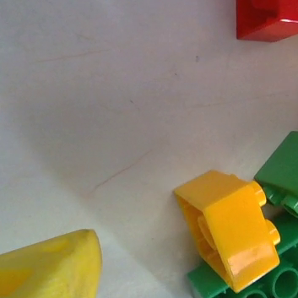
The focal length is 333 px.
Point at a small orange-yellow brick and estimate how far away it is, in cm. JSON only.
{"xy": [228, 229], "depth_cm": 10.7}
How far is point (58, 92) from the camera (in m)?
0.12
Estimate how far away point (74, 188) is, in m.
0.12
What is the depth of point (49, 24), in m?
0.12
